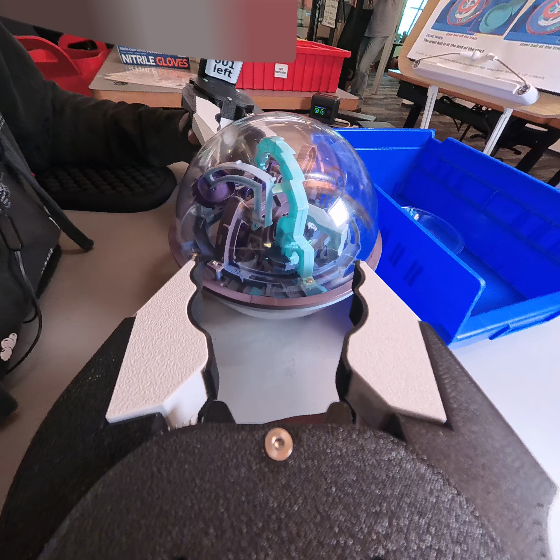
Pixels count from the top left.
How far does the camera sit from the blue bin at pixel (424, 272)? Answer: About 0.185 m.
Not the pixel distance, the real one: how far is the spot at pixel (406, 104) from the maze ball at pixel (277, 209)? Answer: About 5.988 m.
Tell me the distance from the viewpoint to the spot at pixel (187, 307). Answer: About 0.092 m.
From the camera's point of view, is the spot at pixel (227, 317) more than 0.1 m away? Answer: Yes.
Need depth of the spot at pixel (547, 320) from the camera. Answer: About 0.222 m.
